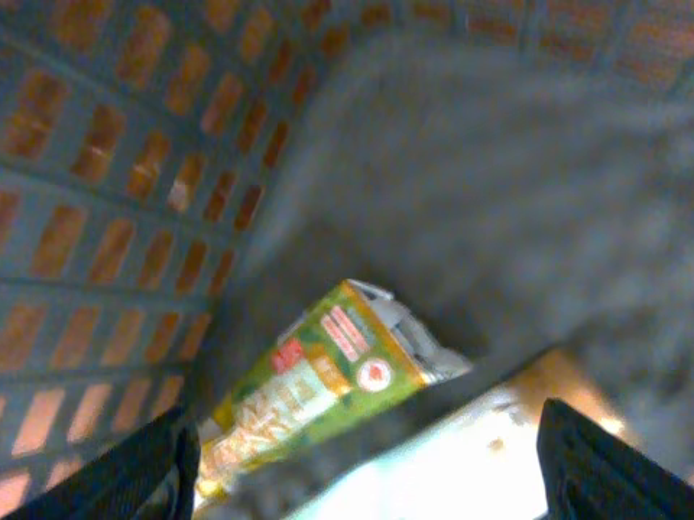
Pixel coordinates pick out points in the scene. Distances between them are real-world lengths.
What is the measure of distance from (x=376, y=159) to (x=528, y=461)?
0.521 ft

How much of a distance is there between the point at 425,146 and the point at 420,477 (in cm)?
15.8

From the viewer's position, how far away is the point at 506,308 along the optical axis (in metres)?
0.22

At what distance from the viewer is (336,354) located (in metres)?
0.20

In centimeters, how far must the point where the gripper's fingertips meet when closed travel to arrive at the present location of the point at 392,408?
14.6

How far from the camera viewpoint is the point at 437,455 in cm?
19.7

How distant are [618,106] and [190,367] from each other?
0.25m

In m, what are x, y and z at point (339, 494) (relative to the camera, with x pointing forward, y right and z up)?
(0.230, -0.004, -0.116)

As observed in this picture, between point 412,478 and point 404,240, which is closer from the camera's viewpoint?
point 412,478

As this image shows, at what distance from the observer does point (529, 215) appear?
0.731ft

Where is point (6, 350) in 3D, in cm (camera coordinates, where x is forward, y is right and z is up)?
(16.2, -11.4, -3.0)

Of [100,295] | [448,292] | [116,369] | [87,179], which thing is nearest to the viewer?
[87,179]

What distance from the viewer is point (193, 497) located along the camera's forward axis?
0.323 ft

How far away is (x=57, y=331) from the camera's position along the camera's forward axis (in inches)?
6.93

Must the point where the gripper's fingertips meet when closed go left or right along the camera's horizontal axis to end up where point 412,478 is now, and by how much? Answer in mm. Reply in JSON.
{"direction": "right", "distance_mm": 24}

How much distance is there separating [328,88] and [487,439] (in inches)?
7.45

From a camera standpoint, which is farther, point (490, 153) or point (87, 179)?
point (490, 153)

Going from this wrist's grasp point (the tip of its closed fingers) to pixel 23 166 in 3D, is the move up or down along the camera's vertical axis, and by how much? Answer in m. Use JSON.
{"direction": "up", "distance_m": 0.062}

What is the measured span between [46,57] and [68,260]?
0.221ft

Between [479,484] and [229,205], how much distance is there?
0.17m

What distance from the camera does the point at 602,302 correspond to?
0.686 ft

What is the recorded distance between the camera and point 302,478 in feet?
0.81

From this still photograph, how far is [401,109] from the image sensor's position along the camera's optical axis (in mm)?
247

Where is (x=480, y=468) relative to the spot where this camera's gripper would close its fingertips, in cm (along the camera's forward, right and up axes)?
(8.6, 4.8, -4.8)

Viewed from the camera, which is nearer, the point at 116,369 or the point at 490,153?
the point at 116,369

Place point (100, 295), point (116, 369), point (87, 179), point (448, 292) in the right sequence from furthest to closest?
point (448, 292), point (116, 369), point (100, 295), point (87, 179)

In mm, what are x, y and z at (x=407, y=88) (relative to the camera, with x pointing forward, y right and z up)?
(247, 32, 91)
